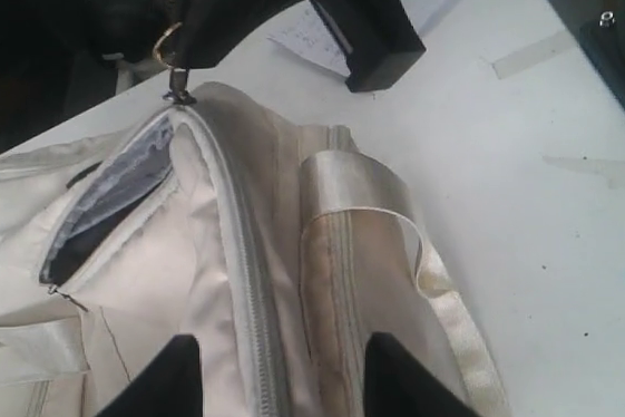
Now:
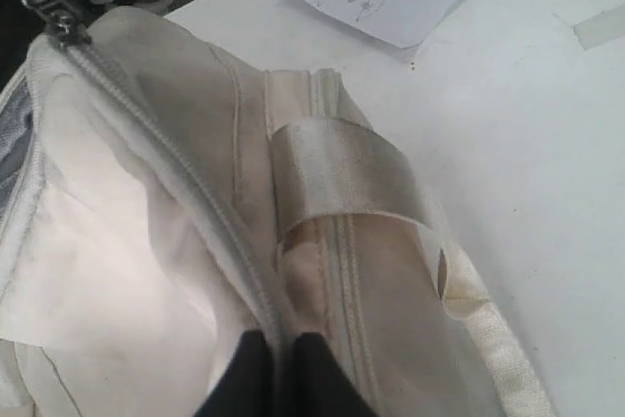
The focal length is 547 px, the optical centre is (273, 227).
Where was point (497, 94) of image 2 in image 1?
[436, 114]
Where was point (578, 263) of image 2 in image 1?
[492, 231]
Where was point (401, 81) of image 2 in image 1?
[366, 108]
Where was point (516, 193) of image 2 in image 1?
[449, 185]
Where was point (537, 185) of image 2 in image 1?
[464, 178]
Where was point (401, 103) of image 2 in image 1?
[366, 124]
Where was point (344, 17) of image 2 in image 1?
[322, 61]
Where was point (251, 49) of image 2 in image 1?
[248, 89]
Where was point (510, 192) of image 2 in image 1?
[445, 184]
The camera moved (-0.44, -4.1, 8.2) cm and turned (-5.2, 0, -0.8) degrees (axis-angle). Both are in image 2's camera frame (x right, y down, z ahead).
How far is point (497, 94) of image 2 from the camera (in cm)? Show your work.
In image 1: (436, 114)
Lens distortion: small
With the camera's turn undone = (436, 114) rotated by (5.2, 0, 0.8) degrees = (442, 63)
Shift in x = 442 - 497 = -55 px
Pixels from centre = 442 - 273 = 169 px
Depth = (focal length · move right - pixels from centre · move ahead) / shift = (547 · (-0.44) - 169 · 8.2) / (-55) = (-240.68 - 1385.8) / (-55) = -1626.48 / (-55) = 29.6 cm
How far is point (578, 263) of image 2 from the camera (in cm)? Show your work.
In image 1: (492, 231)
Lens distortion: small
With the camera's turn undone = (492, 231) rotated by (5.2, 0, 0.8) degrees = (493, 184)
Shift in x = 493 - 578 = -85 px
Pixels from centre = 493 - 273 = 220 px
Depth = (focal length · move right - pixels from centre · move ahead) / shift = (547 · (-0.44) - 220 · 8.2) / (-85) = (-240.68 - 1804) / (-85) = -2044.68 / (-85) = 24.1 cm
